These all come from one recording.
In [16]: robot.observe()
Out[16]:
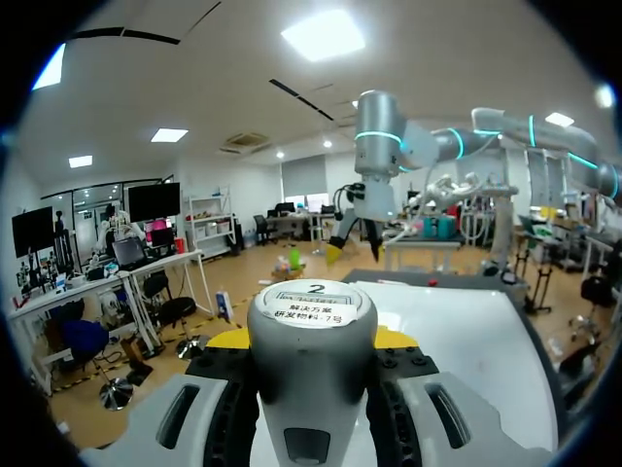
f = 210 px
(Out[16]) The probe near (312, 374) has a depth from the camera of 0.2 feet.
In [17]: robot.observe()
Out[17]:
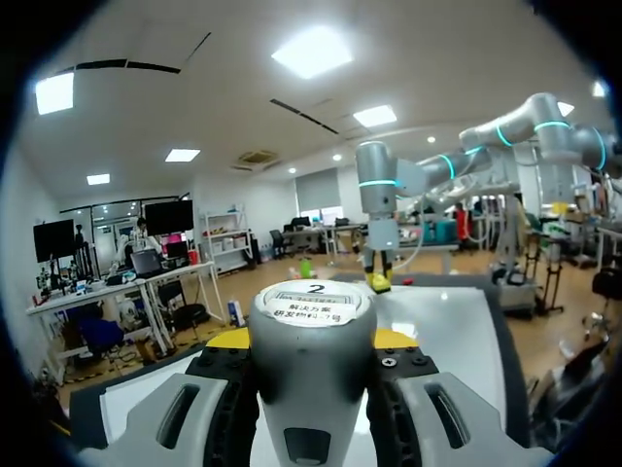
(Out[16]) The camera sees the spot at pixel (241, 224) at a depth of 17.3 feet.
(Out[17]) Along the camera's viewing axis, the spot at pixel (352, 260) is 15.1 feet out.
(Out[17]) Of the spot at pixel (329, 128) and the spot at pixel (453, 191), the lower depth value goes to the spot at pixel (453, 191).
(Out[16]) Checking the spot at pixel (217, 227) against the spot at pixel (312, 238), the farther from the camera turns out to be the spot at pixel (312, 238).
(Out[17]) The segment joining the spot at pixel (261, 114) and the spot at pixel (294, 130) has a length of 2.7 feet.
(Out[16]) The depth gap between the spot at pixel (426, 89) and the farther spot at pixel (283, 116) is 3.3 feet.
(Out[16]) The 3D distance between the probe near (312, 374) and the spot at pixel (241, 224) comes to 18.4 feet.
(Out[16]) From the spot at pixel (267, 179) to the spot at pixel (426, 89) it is 16.1 feet.
